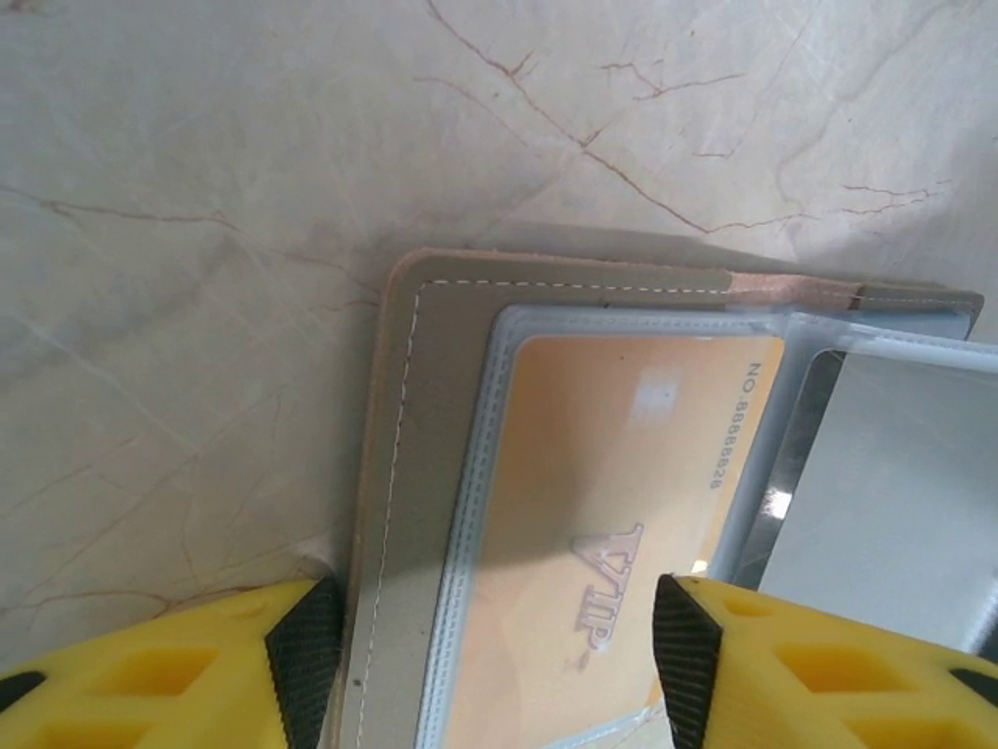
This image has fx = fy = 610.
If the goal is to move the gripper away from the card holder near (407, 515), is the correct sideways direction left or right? Right
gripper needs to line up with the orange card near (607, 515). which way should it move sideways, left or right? Right
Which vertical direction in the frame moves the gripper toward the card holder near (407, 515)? Up
